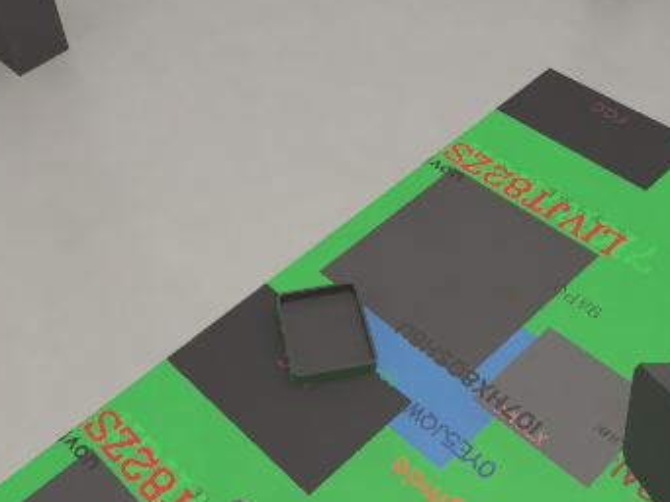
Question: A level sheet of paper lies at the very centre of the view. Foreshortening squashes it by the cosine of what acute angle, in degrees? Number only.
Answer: 41

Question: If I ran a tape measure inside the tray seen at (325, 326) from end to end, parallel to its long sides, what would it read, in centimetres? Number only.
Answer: 6.3

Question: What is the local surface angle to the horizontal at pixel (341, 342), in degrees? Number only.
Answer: 0

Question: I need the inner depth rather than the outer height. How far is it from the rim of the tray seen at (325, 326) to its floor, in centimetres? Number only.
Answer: 0.8

